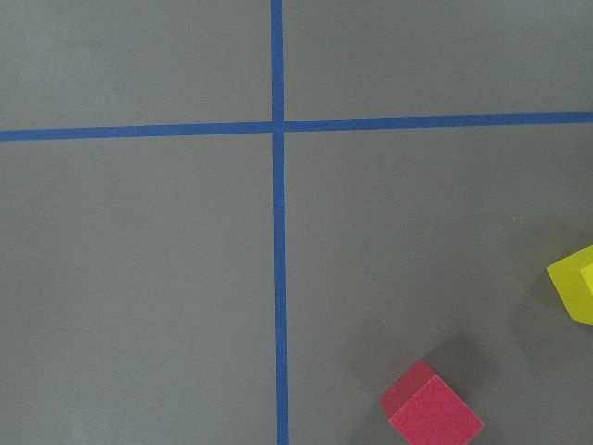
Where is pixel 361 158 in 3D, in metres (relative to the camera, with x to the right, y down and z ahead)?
(0.057, -0.057, 0.375)

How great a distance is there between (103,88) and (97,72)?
0.016 m

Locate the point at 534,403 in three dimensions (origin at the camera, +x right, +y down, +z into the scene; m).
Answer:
(0.199, 0.150, 0.358)

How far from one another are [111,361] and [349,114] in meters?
0.301

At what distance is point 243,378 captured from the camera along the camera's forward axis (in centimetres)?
37.2

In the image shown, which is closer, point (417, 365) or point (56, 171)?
point (417, 365)

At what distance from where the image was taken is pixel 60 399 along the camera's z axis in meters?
0.379

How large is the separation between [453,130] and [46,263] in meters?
0.378

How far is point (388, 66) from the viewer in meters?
0.378

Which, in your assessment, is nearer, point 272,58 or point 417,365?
point 417,365

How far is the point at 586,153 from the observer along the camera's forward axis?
366mm

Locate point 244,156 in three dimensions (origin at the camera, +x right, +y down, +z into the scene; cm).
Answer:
(-4.6, -6.0, 38.1)

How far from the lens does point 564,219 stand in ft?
1.194

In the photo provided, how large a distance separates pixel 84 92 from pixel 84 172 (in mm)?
74

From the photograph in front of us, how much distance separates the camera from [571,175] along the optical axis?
1.199 ft

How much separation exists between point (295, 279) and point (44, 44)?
1.037 feet

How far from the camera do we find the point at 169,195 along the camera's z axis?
1.254ft

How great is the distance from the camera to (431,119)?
374 mm

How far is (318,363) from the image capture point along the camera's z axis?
36.9 centimetres

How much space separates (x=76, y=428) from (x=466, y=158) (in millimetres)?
414

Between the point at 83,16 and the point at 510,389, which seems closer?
the point at 510,389
